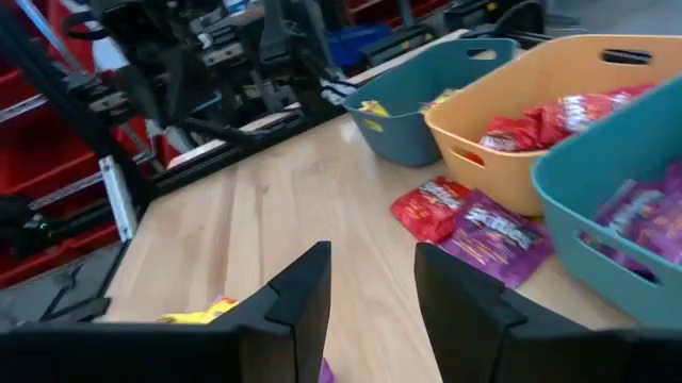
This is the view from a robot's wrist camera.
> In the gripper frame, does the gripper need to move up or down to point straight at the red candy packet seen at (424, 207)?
down
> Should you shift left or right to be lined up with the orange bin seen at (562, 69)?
right
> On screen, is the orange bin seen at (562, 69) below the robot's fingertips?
no
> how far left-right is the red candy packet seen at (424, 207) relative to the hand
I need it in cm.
right: 7 centimeters
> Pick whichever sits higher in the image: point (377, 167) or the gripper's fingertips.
point (377, 167)
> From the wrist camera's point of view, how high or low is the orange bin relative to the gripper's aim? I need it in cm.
up: 5 centimeters
